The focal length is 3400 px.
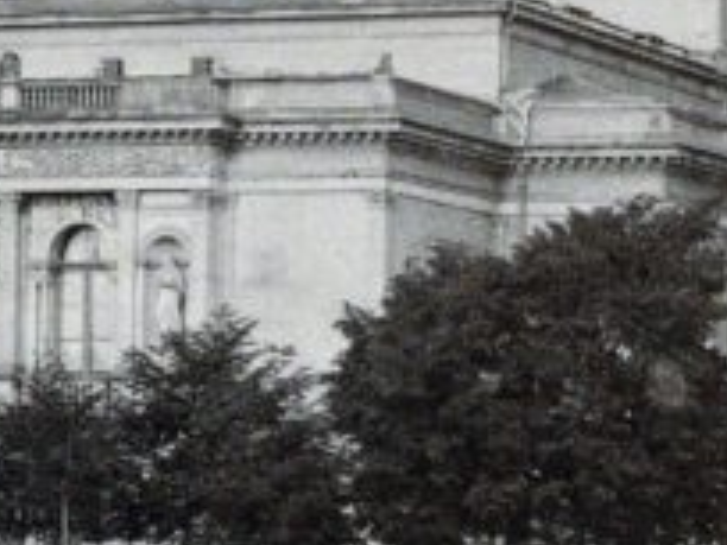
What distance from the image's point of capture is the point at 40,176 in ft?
223

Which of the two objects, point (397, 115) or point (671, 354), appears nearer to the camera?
point (671, 354)

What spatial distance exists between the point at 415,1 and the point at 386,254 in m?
7.10

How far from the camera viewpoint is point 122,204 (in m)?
67.4

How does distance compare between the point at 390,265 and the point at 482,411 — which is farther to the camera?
the point at 390,265

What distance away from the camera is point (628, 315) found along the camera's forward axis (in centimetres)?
5453

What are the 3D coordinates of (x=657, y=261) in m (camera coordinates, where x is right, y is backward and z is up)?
(4.77, -55.13, 0.17)

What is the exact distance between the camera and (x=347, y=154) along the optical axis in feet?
218

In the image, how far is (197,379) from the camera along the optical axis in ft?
187

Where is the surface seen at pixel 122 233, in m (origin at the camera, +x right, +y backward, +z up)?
(-4.75, -67.28, 0.77)

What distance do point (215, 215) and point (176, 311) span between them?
207cm

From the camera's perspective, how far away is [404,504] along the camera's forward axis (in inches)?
2091

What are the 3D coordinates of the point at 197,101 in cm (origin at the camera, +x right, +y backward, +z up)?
(-325, -6684, 335)

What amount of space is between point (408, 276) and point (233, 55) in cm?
1585

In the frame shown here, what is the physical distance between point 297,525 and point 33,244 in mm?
16511

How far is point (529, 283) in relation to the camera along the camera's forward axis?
5442 centimetres

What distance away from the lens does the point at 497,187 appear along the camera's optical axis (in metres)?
70.7

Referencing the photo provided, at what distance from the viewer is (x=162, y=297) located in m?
66.8

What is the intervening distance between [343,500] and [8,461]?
6.83 metres

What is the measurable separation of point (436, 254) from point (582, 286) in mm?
4177

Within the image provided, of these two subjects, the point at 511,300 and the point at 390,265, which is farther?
the point at 390,265
